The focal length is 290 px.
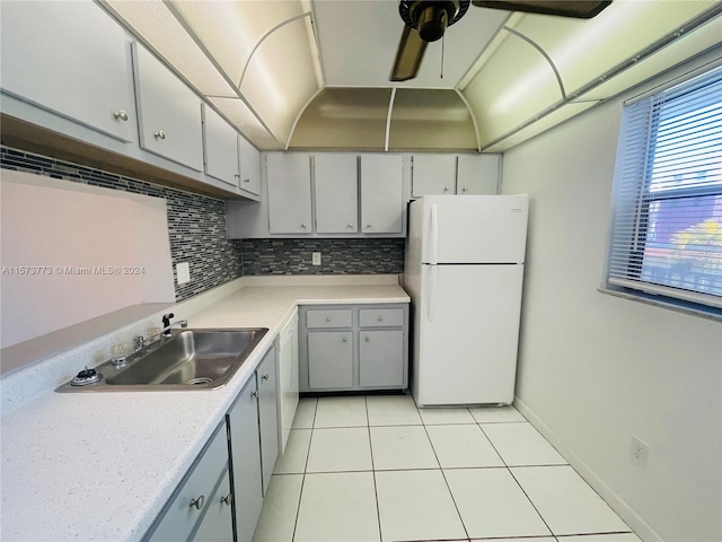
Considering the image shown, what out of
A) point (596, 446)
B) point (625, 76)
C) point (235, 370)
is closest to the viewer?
point (235, 370)

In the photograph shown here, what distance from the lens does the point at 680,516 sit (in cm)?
121

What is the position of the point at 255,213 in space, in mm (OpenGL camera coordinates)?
(-918, 496, -2553)

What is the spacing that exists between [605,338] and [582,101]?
127 centimetres

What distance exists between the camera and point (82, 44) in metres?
0.82

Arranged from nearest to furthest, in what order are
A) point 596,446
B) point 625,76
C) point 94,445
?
point 94,445 < point 625,76 < point 596,446

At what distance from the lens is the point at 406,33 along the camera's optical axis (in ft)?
4.00

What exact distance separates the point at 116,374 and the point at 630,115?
255 centimetres

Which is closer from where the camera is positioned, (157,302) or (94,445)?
(94,445)

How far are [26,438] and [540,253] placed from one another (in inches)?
101

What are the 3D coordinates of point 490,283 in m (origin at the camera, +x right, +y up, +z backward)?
(0.96, -0.10, -2.19)

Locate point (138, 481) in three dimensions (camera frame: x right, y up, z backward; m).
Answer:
(-0.46, -0.44, -0.61)

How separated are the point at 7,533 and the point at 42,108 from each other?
90cm

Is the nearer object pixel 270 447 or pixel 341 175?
pixel 270 447

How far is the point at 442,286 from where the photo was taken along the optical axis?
216 centimetres

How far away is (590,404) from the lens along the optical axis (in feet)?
5.49

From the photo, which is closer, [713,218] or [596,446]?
[713,218]

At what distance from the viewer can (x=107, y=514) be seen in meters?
0.54

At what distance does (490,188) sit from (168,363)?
2692 mm

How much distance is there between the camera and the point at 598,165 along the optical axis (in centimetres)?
160

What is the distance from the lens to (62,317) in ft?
3.58

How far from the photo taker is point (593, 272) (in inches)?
64.7

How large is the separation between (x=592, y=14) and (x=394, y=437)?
7.75ft
